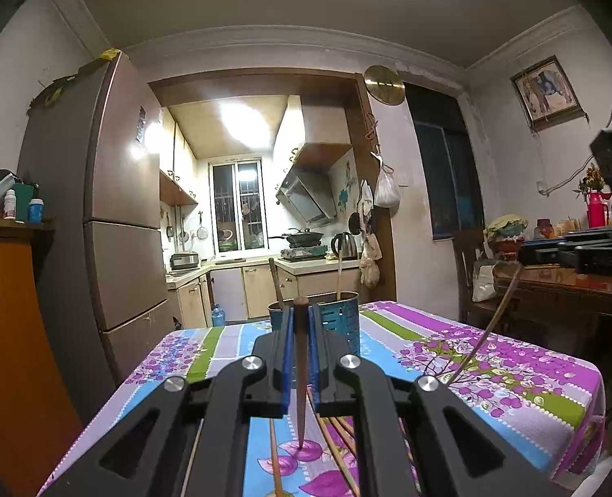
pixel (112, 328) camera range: 59.0 centimeters
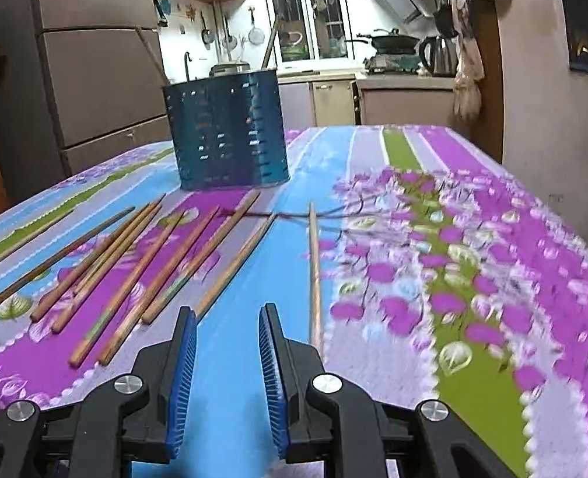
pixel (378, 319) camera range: 19.7 centimeters
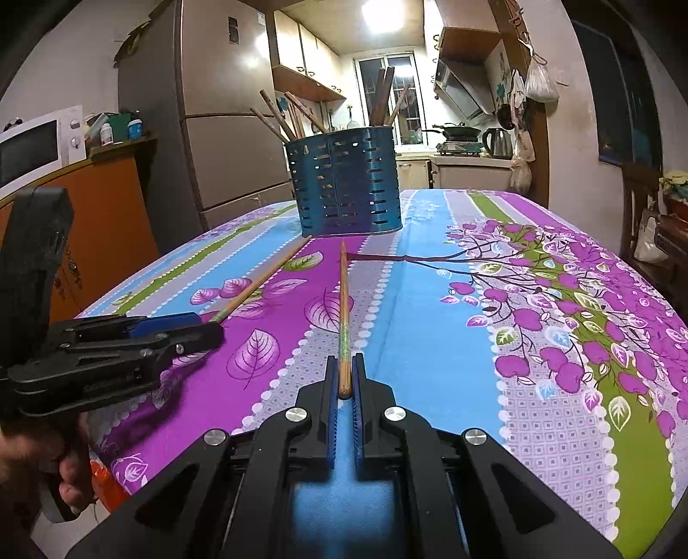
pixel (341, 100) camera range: 274.6 centimeters
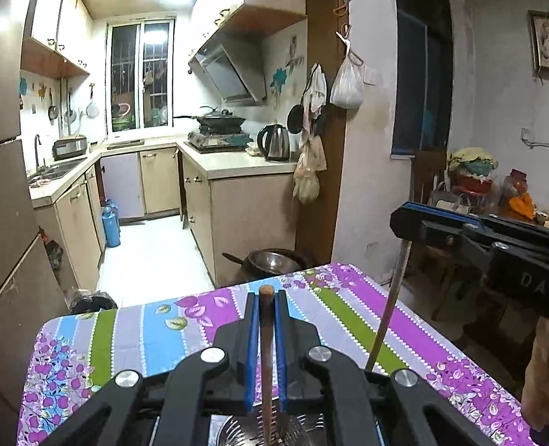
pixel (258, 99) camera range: 182.8 centimeters
